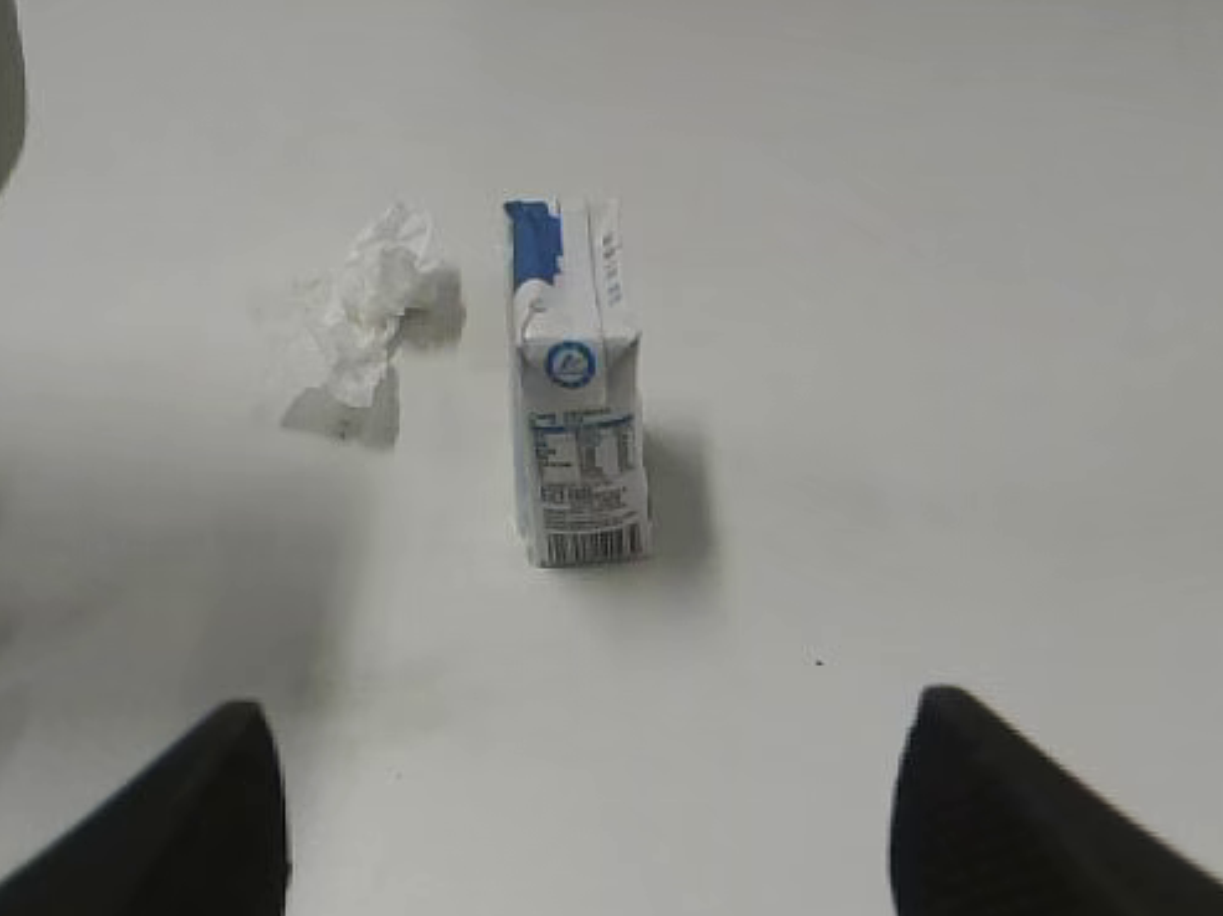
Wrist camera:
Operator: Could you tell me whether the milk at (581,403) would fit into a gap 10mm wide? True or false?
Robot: False.
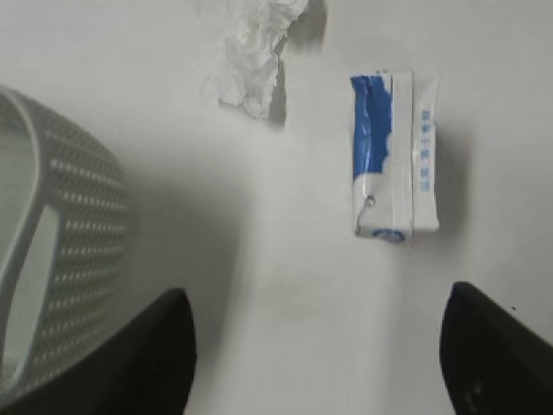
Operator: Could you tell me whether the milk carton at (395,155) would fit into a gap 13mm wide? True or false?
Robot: False.
